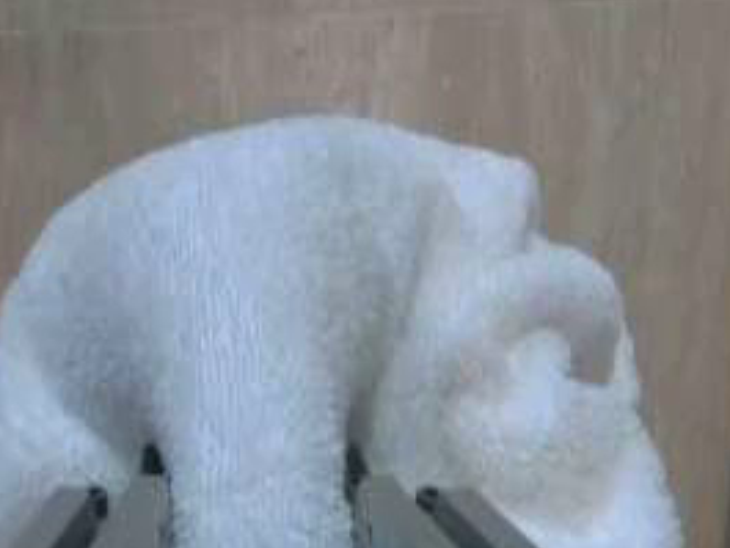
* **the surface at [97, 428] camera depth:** 20.9cm
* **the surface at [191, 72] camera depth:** 42.1cm
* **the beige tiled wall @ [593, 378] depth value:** No beige tiled wall in view
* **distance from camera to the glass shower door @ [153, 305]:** Not in frame
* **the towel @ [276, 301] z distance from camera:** 20.0cm
